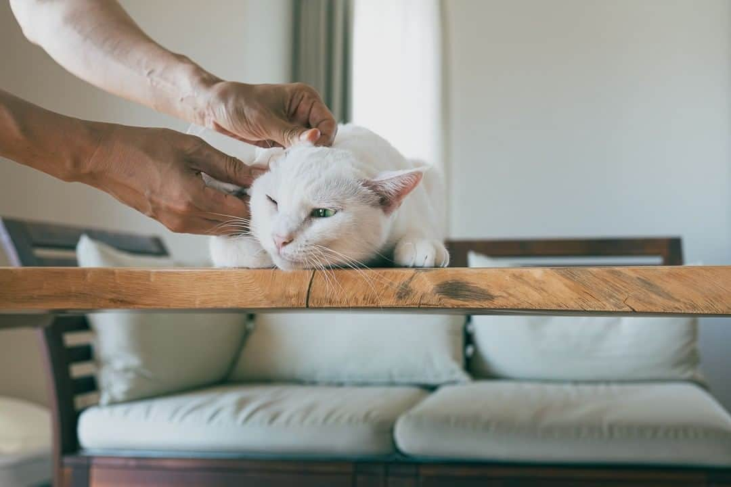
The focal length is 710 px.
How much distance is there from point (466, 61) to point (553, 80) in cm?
42

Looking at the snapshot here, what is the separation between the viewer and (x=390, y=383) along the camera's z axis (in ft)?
6.93

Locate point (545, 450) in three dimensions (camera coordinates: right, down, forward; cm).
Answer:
(40, 46, 157)

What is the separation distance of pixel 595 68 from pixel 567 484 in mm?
2254

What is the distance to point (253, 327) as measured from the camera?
2.25 metres

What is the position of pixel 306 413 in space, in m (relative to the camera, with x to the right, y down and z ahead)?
(-0.14, 0.41, 1.69)

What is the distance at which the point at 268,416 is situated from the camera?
168 centimetres

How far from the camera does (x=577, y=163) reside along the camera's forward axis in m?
3.29

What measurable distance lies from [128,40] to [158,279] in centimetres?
47

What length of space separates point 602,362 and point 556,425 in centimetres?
53

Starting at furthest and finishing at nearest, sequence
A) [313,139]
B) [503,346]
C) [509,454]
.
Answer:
[503,346], [509,454], [313,139]

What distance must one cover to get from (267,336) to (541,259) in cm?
115

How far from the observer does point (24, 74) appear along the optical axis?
9.35 feet

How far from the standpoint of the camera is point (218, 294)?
27.7 inches

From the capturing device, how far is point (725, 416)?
163 cm

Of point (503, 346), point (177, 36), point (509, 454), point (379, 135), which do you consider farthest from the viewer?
point (177, 36)

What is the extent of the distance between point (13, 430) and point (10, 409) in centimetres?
21

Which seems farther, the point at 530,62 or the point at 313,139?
the point at 530,62

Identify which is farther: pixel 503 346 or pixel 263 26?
pixel 263 26

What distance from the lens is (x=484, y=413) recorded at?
1.64 metres

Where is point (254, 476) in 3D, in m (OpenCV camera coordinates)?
(-0.25, 0.53, 1.62)

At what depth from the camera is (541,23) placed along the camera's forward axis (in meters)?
3.31
